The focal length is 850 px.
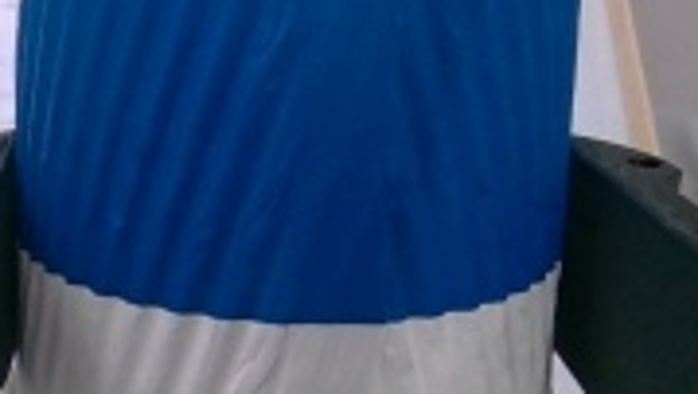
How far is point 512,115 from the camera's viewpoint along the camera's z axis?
0.268 ft

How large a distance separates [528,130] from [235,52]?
29mm

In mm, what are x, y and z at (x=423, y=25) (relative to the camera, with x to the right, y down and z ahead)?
(6, -15, 74)

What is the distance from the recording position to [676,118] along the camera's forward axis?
375 mm

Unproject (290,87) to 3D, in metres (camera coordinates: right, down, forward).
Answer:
(-0.005, -0.009, 0.073)

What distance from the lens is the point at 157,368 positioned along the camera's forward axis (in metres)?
0.08

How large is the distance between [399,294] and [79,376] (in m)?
0.03

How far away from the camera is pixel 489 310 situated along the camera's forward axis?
0.08m

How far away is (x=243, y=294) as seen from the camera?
76mm

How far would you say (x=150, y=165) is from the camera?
0.07 m

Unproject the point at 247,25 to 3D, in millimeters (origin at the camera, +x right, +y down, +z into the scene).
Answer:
(-9, -14, 71)

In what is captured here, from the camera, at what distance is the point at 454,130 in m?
0.08

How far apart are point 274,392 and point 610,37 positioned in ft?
0.78

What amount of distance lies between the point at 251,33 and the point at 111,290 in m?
0.03

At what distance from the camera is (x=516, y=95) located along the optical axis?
8.1cm

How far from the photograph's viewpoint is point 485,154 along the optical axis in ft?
0.26
